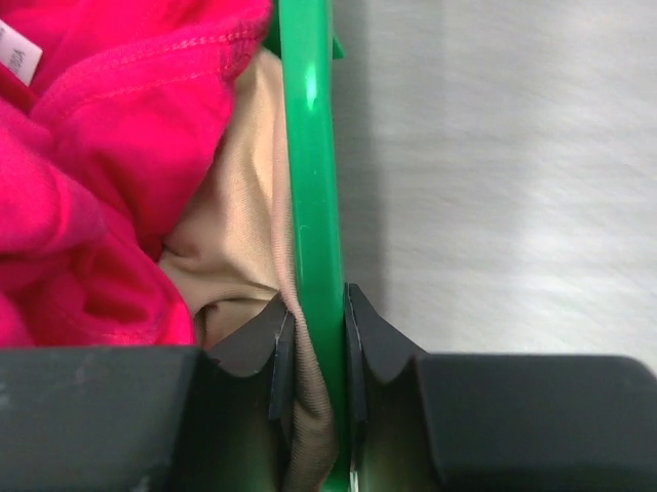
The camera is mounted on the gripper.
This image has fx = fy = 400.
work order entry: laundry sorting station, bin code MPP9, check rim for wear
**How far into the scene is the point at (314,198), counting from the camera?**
It's 9.9 centimeters away.

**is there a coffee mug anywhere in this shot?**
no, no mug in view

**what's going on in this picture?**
a gripper's dark jaws are closing around a green rim with beige fabric against it, with bright pinkish-red cloth on the left and a blurry grey surface on the right.

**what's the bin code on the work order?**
the bin code is MPP9.

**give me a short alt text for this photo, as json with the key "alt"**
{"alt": "dark gripper jaws around a green rim with red and beige fabric beside it"}

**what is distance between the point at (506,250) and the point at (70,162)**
Approximately 14.7 centimeters.

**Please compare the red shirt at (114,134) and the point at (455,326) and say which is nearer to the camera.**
the red shirt at (114,134)

